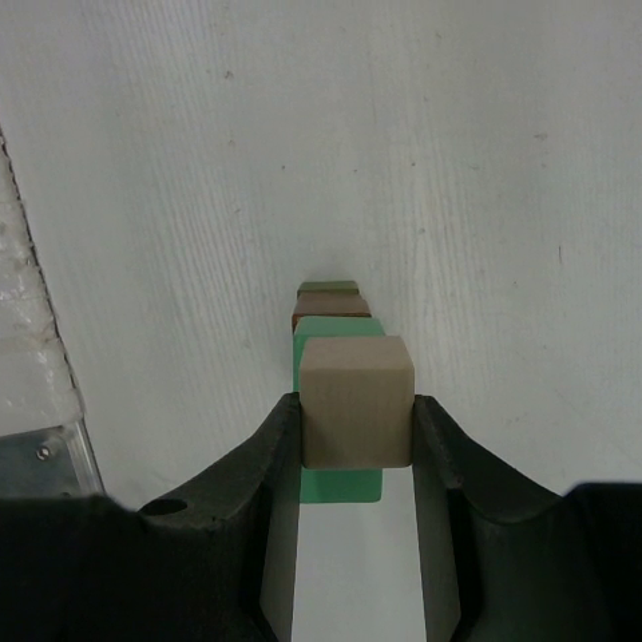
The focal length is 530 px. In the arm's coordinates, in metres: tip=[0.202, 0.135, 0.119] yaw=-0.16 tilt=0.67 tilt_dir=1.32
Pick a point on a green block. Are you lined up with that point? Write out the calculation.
Green block: at (323, 487)
Spot straight below the gripper: (362, 392)
Offset right in the image ≈ -0.012 m
Offset up in the image ≈ -0.037 m
Image right, in the arm's axes = (cos(yaw), sin(yaw)) = (cos(-0.16), sin(-0.16)) = (0.987, -0.159)
Image up, in the arm's axes = (-sin(yaw), cos(yaw)) = (0.159, 0.987)
Move = offset right × image right + offset up × image up = -0.012 × (0.987, -0.159) + (-0.037) × (0.159, 0.987) = (-0.018, -0.035) m
Goal = tip + move = (0.202, 0.135) + (-0.018, -0.035) = (0.184, 0.100) m
Length of the move = √((-0.018)² + (-0.035)²) = 0.039 m
Lined up (within 0.02 m)? 0.039 ≥ 0.02, so no
